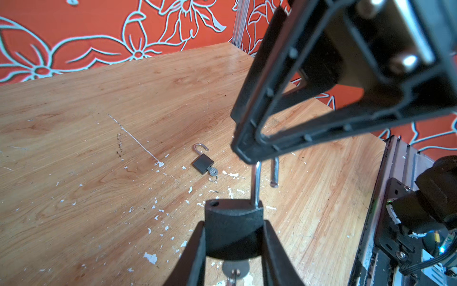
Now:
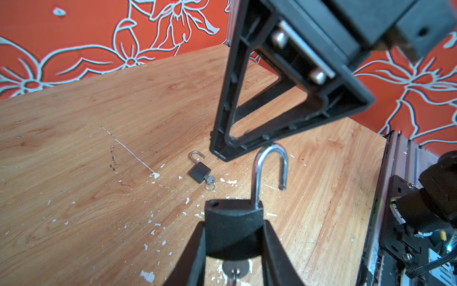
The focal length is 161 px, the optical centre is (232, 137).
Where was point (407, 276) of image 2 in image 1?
[400, 273]
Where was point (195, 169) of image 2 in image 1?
[198, 161]
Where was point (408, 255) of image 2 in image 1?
[401, 253]
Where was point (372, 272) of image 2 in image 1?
[366, 268]
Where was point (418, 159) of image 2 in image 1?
[416, 164]
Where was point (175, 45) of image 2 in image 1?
[182, 40]
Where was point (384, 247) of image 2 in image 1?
[379, 245]
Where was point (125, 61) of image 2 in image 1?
[132, 54]
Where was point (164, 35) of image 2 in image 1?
[172, 30]
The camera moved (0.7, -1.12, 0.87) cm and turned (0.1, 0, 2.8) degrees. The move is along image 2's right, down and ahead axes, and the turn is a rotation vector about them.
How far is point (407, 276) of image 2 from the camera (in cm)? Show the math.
In image 1: (400, 273)
Lens distortion: small, but non-square pixels can throw off triangulation
Depth by eye ≈ 26.4 cm
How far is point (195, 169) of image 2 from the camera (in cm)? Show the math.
In image 1: (198, 161)
Lens distortion: small
Corrected for the turn = (198, 161) rotated by (-0.1, 0, -2.8) degrees = (199, 163)
Disparity in y = 163 - 169 = -6 px, too small to triangulate
Depth by eye ≈ 30.8 cm
